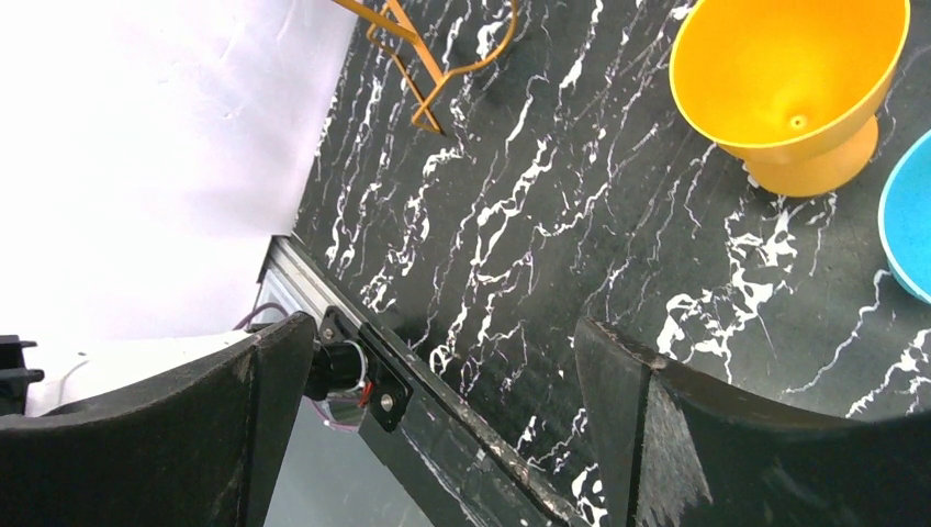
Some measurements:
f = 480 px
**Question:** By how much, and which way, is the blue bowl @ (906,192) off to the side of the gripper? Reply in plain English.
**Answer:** About 0.178 meters right, I think.

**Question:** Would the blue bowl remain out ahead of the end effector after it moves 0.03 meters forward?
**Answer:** yes

